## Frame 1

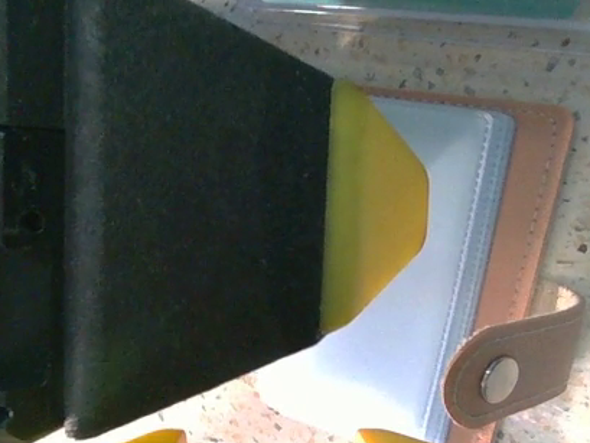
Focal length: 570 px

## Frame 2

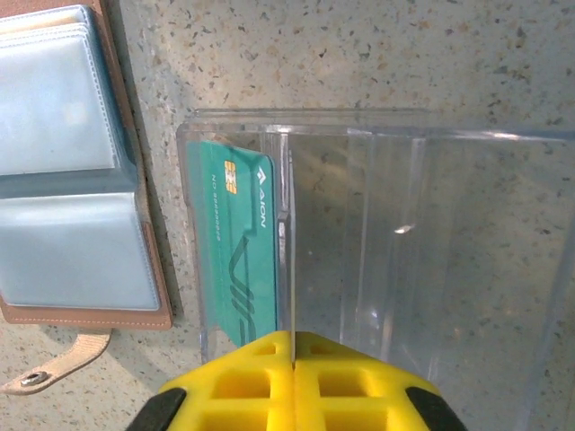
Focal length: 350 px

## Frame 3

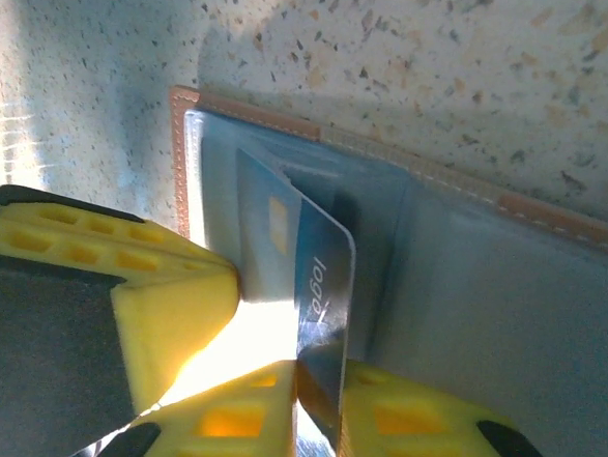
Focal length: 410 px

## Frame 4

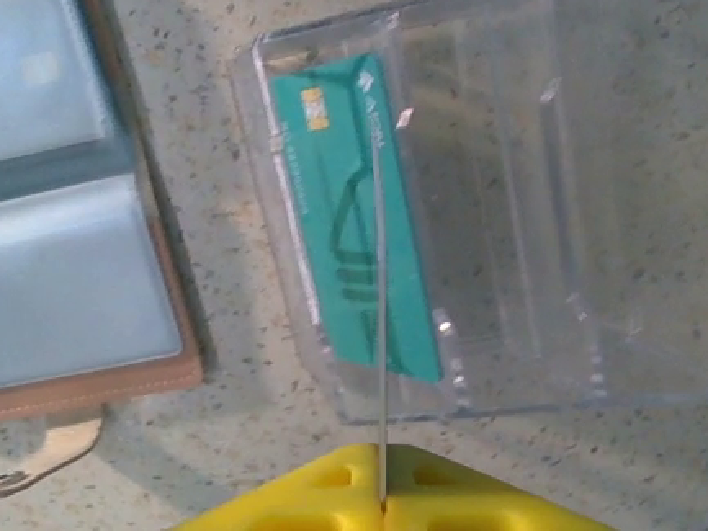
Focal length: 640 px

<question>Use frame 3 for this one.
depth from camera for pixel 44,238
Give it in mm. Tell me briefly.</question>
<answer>About 97mm.</answer>
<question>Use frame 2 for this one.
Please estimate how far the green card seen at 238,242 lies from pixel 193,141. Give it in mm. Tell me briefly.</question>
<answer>Approximately 54mm.</answer>
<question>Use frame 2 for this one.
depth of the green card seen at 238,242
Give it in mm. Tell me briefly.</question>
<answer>The green card seen at 238,242 sits about 125mm away.</answer>
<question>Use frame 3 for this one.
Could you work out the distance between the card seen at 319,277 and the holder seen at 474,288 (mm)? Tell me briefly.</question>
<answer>30mm or so.</answer>
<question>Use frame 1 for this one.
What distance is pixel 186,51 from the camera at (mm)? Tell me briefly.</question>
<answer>Maybe 68mm.</answer>
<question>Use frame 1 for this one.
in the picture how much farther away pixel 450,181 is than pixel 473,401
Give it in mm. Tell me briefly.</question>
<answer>Roughly 30mm farther from the camera.</answer>
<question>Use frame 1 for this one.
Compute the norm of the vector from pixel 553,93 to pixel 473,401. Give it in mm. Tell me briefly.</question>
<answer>~75mm</answer>
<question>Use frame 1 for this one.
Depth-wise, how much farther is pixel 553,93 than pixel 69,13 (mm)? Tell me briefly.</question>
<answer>71mm.</answer>
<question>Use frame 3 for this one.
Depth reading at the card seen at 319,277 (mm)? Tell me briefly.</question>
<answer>Depth: 82mm.</answer>
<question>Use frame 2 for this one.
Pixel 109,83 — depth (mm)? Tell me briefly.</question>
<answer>142mm, roughly.</answer>
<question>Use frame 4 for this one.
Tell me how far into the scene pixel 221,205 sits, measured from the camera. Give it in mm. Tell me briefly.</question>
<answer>About 206mm from the camera.</answer>
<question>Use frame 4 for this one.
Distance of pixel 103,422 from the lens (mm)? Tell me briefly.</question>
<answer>Looks like 232mm.</answer>
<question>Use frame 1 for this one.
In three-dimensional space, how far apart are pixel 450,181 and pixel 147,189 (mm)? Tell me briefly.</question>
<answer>Roughly 94mm in a straight line.</answer>
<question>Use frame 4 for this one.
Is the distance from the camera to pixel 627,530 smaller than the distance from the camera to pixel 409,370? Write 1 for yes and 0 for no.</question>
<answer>0</answer>
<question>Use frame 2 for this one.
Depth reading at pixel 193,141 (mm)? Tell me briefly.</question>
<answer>Its depth is about 150mm.</answer>
